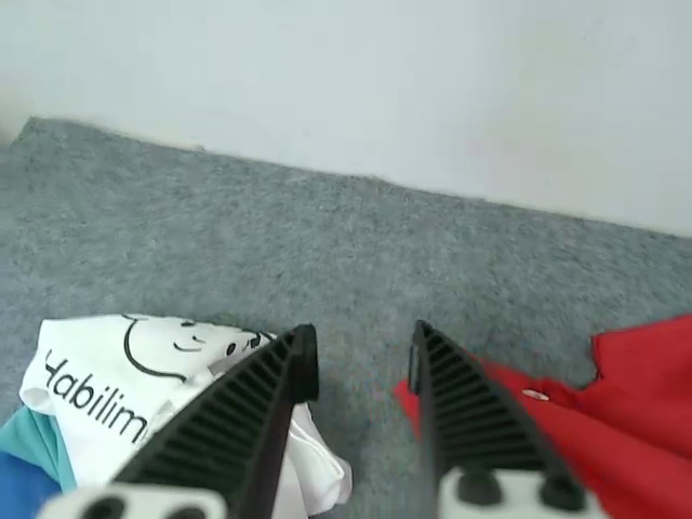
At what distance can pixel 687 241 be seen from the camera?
451 mm

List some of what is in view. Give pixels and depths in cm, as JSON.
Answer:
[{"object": "white printed shirt", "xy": [141, 377], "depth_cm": 27.4}]

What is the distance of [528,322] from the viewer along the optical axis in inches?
15.95

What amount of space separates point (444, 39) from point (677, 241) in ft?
0.95

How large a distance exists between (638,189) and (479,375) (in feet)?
1.33

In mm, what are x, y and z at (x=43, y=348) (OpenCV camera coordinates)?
(-180, 52, 293)

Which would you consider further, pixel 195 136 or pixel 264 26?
pixel 195 136

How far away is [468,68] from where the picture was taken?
0.37 meters

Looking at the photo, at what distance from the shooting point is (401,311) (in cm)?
40.7

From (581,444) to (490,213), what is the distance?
0.710ft

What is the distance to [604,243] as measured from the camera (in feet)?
1.47

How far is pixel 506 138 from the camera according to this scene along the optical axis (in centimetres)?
41.4

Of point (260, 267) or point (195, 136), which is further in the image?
point (195, 136)

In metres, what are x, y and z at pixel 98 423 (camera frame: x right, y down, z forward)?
(-0.129, 0.085, 0.257)

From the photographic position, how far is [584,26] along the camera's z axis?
32.4 cm

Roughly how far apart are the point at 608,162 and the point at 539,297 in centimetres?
12.7

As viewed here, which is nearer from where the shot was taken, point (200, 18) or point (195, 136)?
point (200, 18)

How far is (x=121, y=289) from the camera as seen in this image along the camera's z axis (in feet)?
1.36
